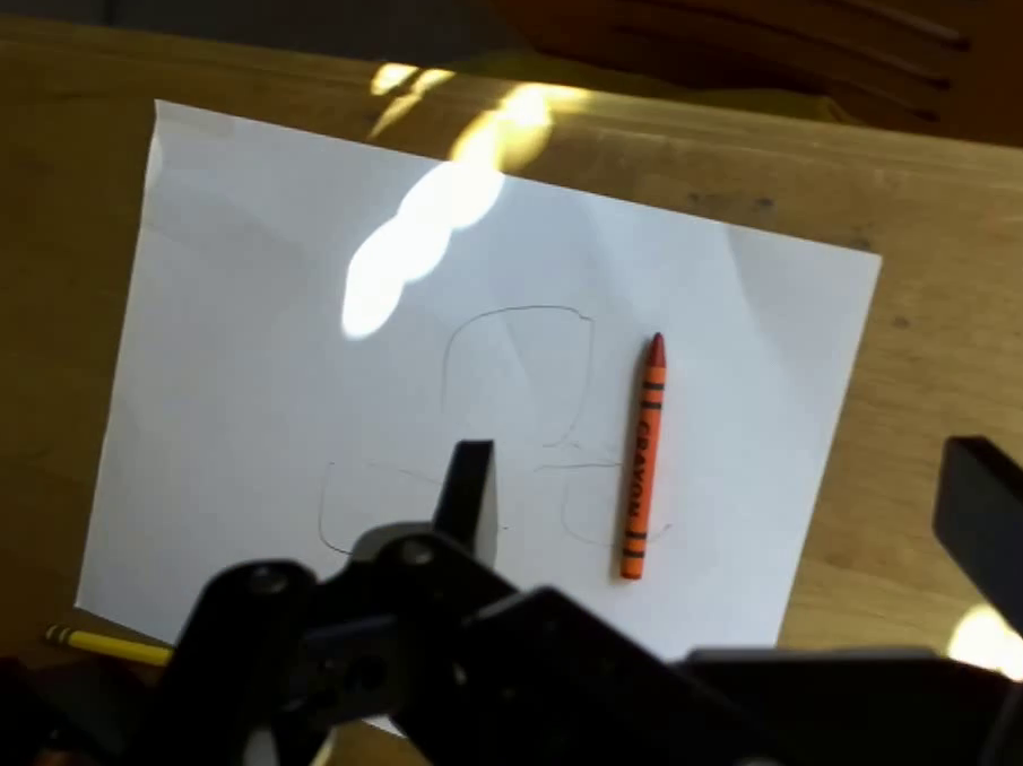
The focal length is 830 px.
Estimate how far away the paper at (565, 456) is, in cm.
32.7
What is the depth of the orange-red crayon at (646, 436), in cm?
28.8
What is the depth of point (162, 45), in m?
0.335
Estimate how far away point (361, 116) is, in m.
0.314
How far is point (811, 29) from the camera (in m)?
0.454
